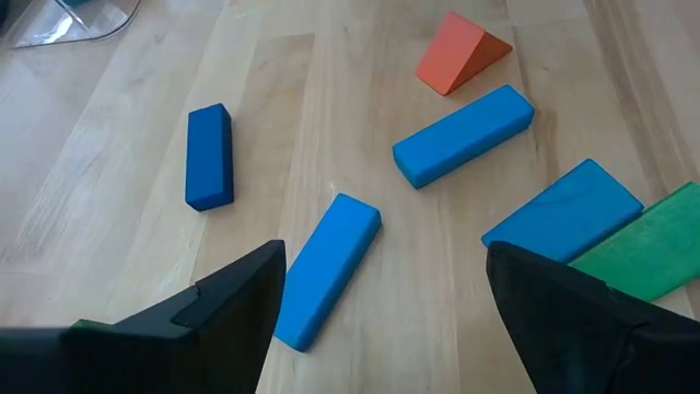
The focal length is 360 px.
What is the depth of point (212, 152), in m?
0.217
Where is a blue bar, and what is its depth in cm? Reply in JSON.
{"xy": [324, 270], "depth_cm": 16.8}
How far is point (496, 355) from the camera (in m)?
0.150
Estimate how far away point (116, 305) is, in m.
0.196
